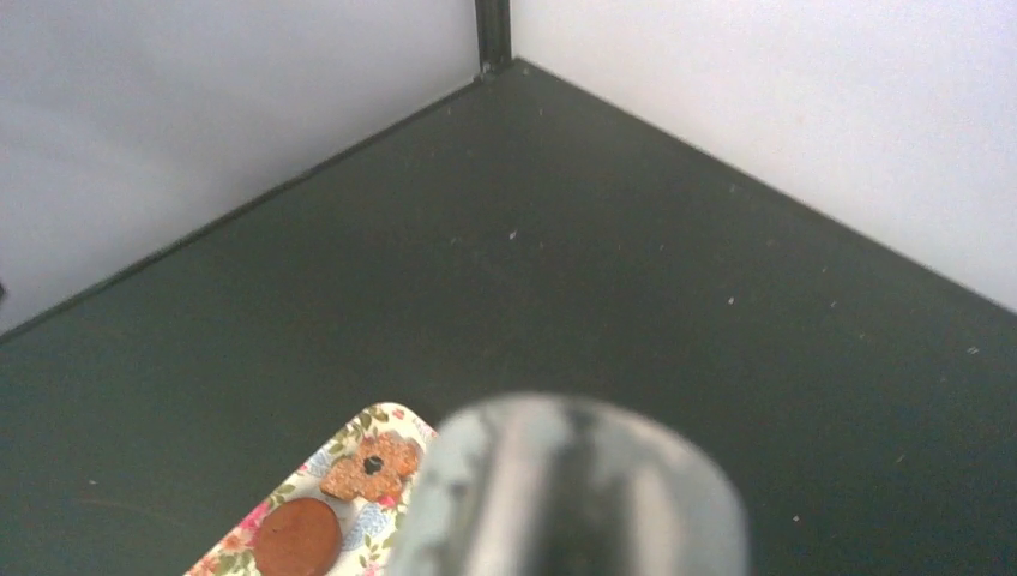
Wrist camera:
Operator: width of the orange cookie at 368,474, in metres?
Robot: Best guess: 0.037 m.
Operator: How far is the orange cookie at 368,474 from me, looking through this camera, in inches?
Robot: Depth: 11.7 in.
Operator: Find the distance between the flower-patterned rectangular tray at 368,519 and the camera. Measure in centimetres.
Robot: Somewhere near 29.2 cm.
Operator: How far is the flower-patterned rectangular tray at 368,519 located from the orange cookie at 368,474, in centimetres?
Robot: My estimate is 2.4 cm.
